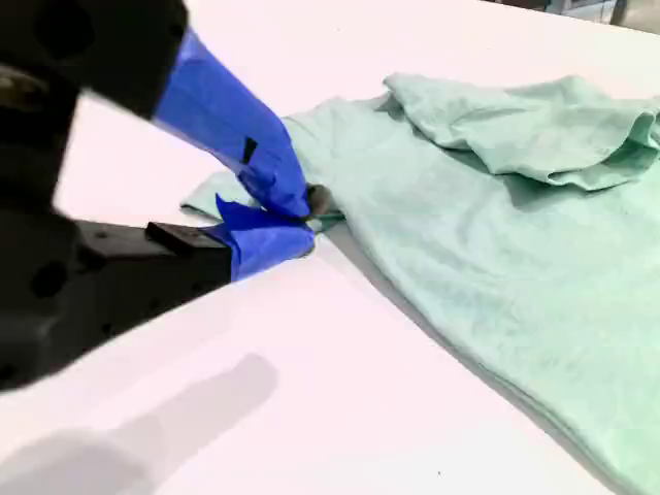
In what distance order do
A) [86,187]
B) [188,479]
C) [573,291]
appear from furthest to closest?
1. [86,187]
2. [573,291]
3. [188,479]

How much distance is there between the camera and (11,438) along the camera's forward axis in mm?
125

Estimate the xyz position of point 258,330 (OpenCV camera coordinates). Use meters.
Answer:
(-0.033, 0.035, 0.156)

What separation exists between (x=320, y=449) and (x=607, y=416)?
0.078 meters

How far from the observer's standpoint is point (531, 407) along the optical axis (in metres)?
0.129

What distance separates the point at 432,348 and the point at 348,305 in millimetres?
35

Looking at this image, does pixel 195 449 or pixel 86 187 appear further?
pixel 86 187

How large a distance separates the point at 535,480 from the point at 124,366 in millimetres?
125

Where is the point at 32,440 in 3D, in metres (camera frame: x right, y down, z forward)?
(-0.087, 0.061, 0.125)

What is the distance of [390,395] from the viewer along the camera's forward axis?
133 mm

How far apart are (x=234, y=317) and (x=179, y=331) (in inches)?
0.73

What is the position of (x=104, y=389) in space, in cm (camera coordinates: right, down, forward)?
(-7.5, 5.0, 13.8)

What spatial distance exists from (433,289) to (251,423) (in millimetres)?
78

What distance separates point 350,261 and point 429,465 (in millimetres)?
90

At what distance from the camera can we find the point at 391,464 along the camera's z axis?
0.117 m

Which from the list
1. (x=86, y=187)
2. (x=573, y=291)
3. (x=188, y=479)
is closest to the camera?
(x=188, y=479)

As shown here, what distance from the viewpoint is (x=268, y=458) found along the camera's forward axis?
119mm

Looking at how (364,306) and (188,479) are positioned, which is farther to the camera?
(364,306)

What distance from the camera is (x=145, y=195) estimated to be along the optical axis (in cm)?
23.3

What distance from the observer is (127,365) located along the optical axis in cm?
14.5

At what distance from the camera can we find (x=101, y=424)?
12.8 centimetres

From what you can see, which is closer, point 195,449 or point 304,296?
point 195,449

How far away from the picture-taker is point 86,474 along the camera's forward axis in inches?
4.59
